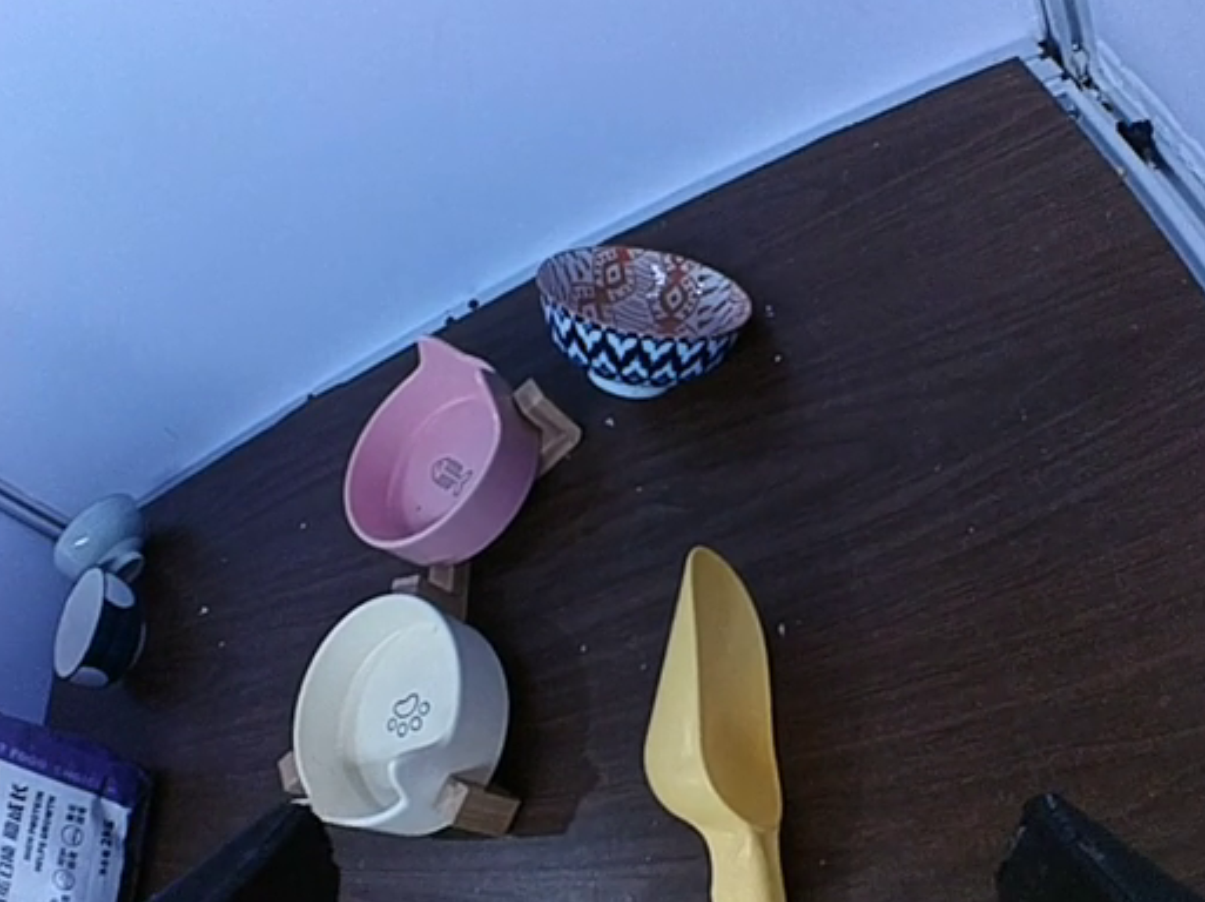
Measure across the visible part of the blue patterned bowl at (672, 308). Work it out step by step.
Real size ≈ 9.8 cm
Edge pixels: (543, 304), (734, 342)
Size in the image = √((734 − 543)² + (342 − 304)²) = 195 px
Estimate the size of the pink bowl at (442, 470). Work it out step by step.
Real size ≈ 11.5 cm
Edge pixels: (398, 555), (491, 370)
Size in the image = √((491 − 398)² + (555 − 370)²) = 207 px
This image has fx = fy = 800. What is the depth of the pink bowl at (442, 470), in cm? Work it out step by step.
Distance = focal length × real size ÷ size in the image = 800 × 11.5 ÷ 207 = 44.4 cm
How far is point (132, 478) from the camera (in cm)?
78.1
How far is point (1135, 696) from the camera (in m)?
0.257
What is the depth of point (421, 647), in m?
0.409
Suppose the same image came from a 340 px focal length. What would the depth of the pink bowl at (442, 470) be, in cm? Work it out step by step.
Distance = focal length × real size ÷ size in the image = 340 × 11.5 ÷ 207 = 18.9 cm
